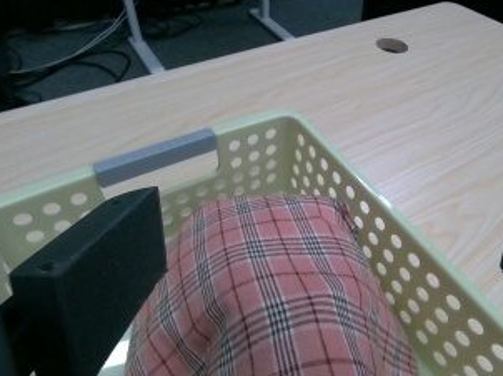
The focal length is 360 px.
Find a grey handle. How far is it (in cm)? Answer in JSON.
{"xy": [140, 162], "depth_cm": 23.2}
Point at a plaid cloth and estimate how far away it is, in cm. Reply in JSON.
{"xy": [265, 305], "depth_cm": 16.7}
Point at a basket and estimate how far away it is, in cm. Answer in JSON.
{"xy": [278, 158], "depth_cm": 29.8}
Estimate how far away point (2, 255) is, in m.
0.206
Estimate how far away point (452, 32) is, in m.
0.601
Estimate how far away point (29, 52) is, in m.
1.823
